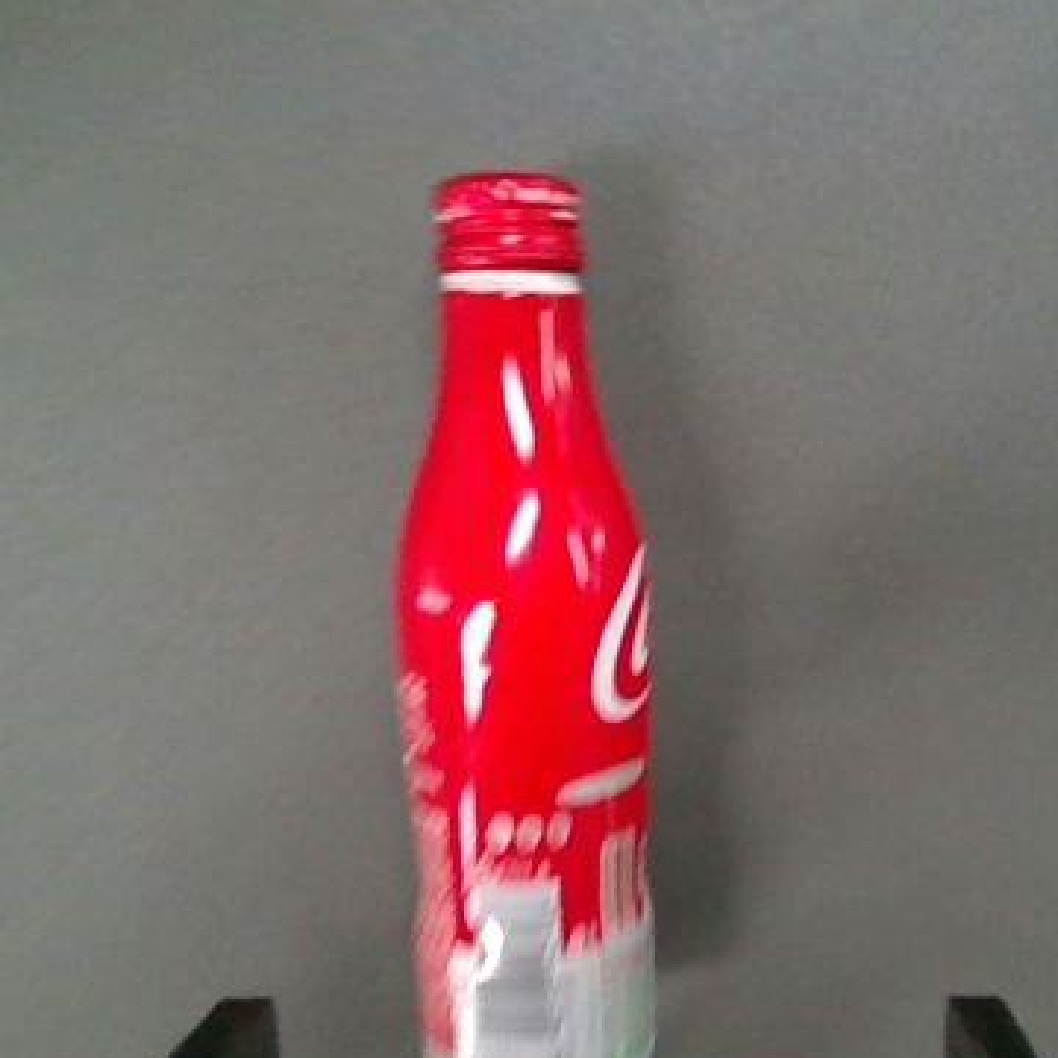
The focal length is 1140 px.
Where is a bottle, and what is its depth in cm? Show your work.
Position in the image: (524, 598)
Opposite edges: (398, 649), (645, 642)
Size in the image = sqrt((645 - 398)^2 + (649 - 642)^2) = 247 px
True size ≈ 4.5 cm
Distance from the camera = focal length * true size / size in the image = 1140 * 4.5 / 247 = 20.8 cm
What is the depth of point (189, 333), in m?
0.241
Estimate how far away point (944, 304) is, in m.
0.245
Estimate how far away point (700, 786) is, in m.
0.265
